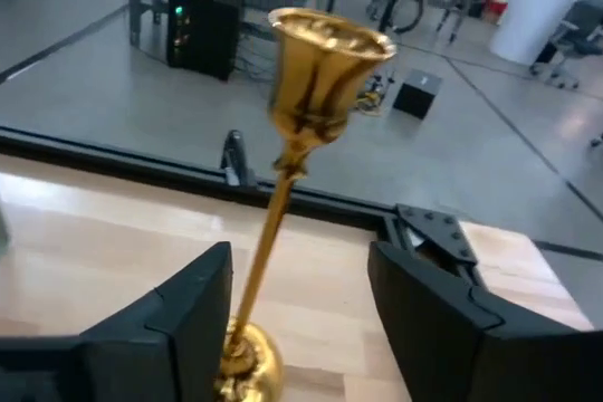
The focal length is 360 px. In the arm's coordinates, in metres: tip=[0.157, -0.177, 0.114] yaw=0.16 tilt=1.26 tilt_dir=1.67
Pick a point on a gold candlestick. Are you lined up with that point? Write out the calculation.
Gold candlestick: pixel (332, 54)
Spot straight below the gripper: below the picture
Error right in the picture ≈ -0.007 m
Error up in the picture ≈ 0.015 m
Picture right, in the arm's axes = (cos(yaw), sin(yaw)) = (cos(0.16), sin(0.16)) = (0.987, 0.159)
Picture up, in the arm's axes = (-sin(yaw), cos(yaw)) = (-0.159, 0.987)
Move = error right × picture right + error up × picture up = -0.007 × (0.987, 0.159) + 0.015 × (-0.159, 0.987) = (-0.009, 0.014) m
Goal = tip + move = (0.157, -0.177) + (-0.009, 0.014) = (0.148, -0.163) m
Length of the move = √((-0.009)² + 0.014²) = 0.017 m
Lined up (within 0.02 m)? 0.017 < 0.02, so yes
